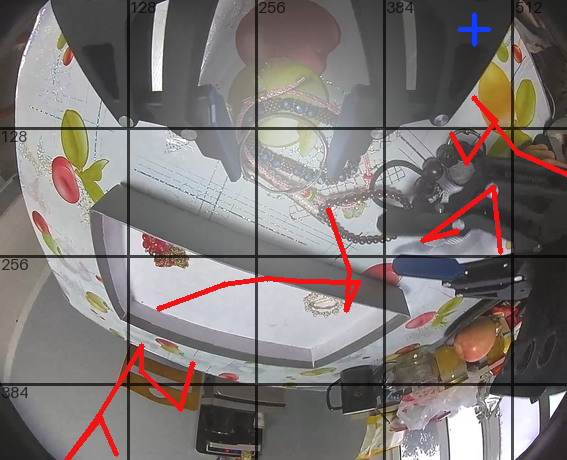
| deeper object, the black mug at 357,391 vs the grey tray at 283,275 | The black mug. |
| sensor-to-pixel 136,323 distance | 21.5 cm. |
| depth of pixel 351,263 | 18.5 cm. |
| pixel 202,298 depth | 21.9 cm. |
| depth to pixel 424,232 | 10.3 cm. |
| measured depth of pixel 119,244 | 16.4 cm. |
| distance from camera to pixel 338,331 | 26.9 cm. |
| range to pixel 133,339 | 37.5 cm. |
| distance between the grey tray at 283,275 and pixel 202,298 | 12.5 cm. |
